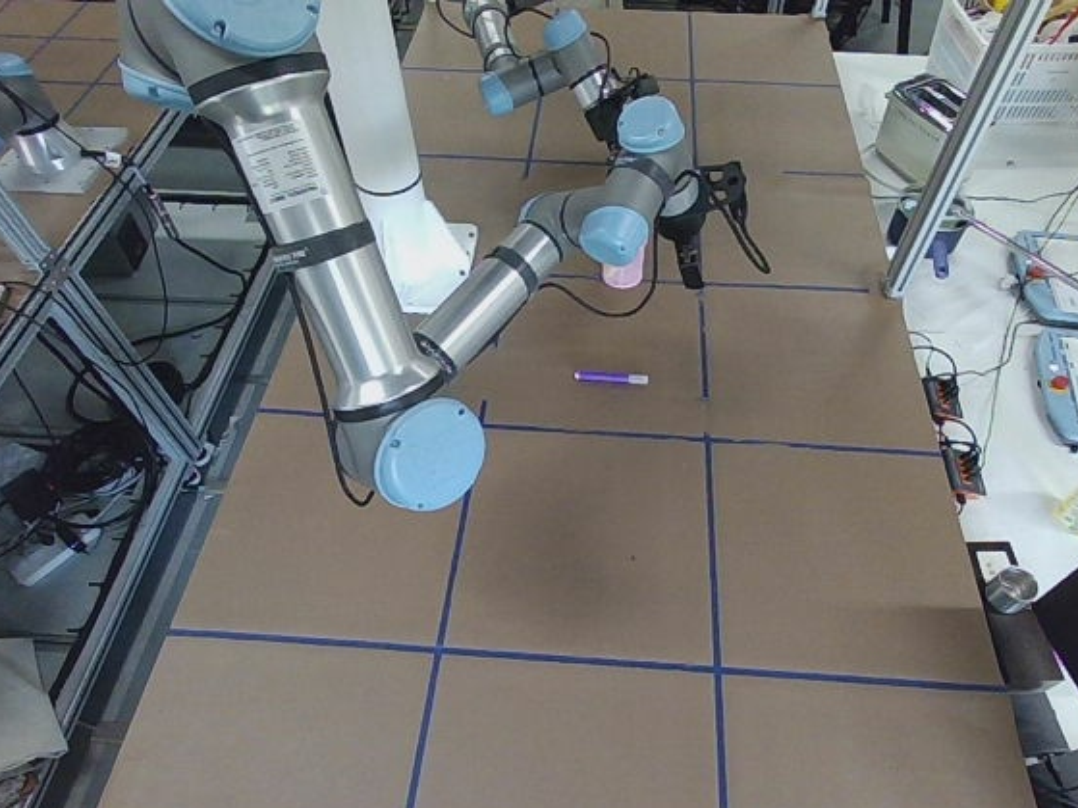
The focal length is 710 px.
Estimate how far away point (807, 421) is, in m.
1.265
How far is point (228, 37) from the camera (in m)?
0.528
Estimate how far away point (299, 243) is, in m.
0.624
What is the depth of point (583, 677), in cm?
100.1
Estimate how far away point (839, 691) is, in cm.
99.0
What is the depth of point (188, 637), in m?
1.035
